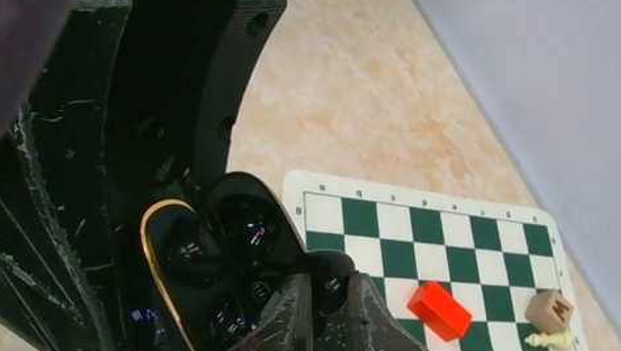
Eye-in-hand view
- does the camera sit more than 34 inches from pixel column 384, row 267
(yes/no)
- No
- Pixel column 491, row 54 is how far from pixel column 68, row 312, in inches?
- 24.1 inches
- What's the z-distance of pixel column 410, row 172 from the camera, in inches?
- 22.6 inches
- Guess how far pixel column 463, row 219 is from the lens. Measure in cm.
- 57.2 centimetres
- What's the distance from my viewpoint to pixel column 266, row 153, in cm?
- 51.1 centimetres
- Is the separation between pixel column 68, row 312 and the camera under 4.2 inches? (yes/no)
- No
